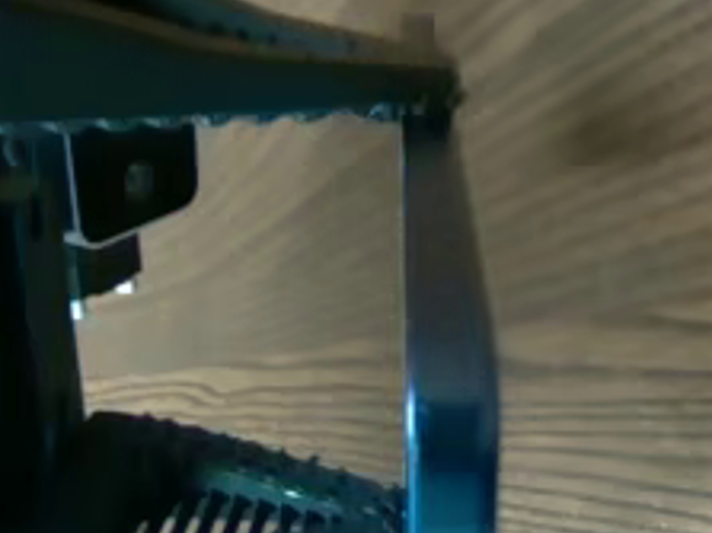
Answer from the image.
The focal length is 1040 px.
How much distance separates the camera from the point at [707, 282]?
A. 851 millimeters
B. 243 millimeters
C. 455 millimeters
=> B. 243 millimeters
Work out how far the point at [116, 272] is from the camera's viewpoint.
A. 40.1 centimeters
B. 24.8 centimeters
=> B. 24.8 centimeters
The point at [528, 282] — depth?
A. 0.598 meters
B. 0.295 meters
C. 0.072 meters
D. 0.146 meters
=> B. 0.295 meters
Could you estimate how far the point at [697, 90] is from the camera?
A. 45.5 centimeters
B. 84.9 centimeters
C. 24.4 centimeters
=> C. 24.4 centimeters
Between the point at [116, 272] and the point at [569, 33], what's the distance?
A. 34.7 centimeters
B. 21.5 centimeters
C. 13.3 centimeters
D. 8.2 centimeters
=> C. 13.3 centimeters
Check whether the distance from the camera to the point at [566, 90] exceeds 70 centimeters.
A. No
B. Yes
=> A. No
